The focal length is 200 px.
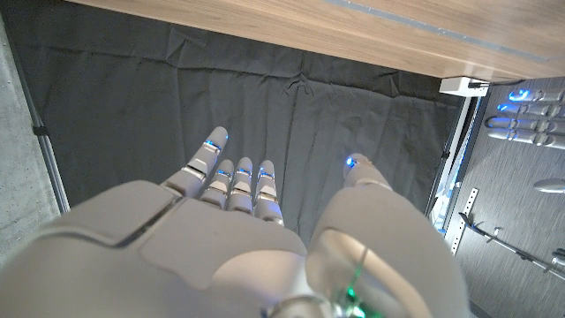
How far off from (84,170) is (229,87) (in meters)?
0.541

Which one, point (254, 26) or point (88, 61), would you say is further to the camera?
point (88, 61)

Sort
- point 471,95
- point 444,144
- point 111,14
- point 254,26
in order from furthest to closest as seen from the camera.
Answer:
point 444,144 → point 471,95 → point 111,14 → point 254,26

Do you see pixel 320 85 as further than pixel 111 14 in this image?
Yes

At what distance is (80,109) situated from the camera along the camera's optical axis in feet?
1.890

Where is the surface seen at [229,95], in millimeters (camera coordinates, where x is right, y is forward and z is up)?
(-162, 651, 209)

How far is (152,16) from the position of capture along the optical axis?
0.450 m

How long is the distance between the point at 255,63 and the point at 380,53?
0.364m

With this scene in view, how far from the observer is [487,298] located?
151.2cm

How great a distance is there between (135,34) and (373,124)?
2.771ft

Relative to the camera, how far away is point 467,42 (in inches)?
16.05

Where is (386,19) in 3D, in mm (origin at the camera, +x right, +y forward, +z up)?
(195, 354, 240)

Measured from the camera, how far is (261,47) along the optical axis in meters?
0.621

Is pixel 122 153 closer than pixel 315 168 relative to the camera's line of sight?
Yes

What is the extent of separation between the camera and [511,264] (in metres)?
1.388

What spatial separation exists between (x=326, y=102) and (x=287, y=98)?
5.98 inches

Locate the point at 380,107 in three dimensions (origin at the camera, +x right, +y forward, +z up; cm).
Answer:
(40.3, 77.7, 20.7)

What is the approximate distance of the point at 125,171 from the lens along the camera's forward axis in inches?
26.32

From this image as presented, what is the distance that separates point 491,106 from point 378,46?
5.233 ft

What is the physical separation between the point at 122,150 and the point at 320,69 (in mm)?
715

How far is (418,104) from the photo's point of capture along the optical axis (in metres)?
0.802

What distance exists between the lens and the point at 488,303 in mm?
1506

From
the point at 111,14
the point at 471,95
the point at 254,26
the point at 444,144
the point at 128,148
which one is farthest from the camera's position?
the point at 444,144
